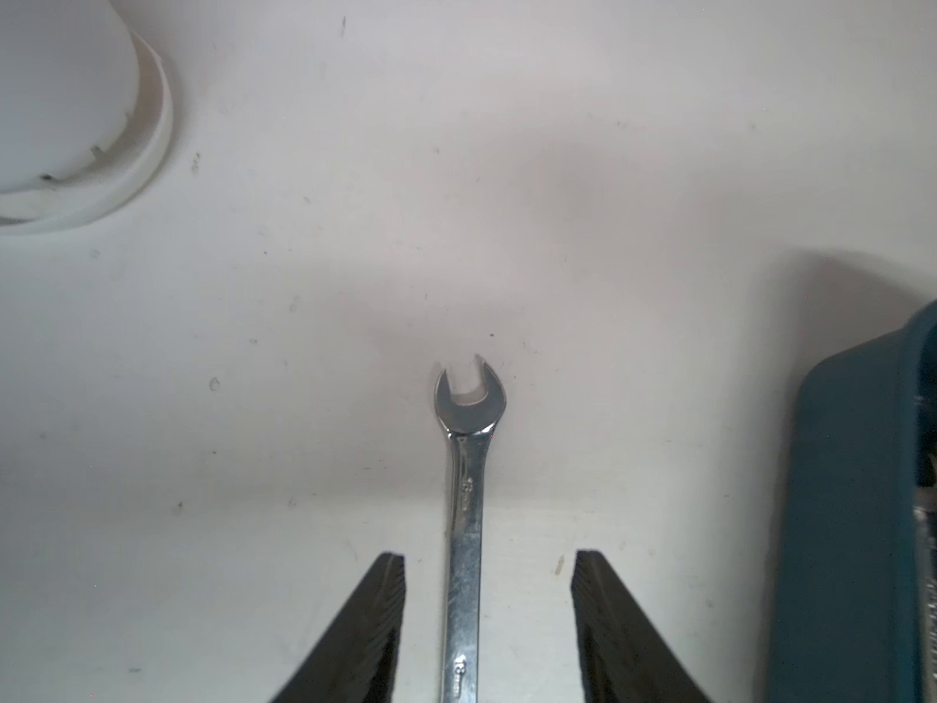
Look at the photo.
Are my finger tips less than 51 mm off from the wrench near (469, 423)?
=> No.
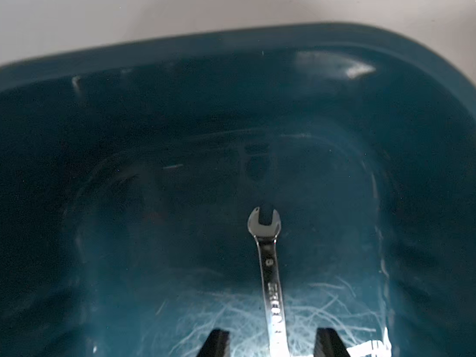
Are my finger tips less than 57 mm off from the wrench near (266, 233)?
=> Yes.
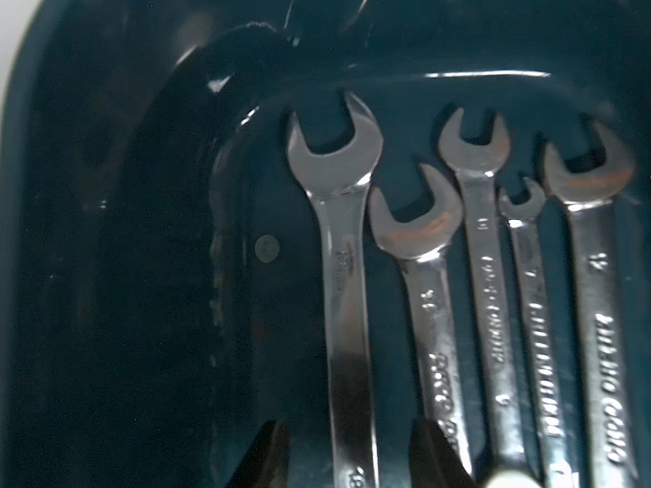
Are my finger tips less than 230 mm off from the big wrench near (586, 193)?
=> Yes.
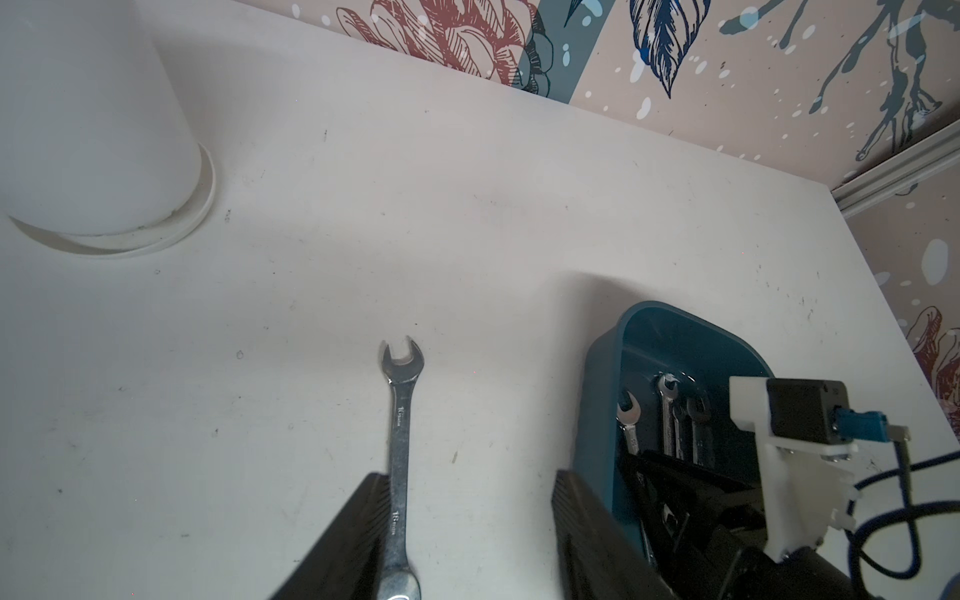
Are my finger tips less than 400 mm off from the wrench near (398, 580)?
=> Yes.
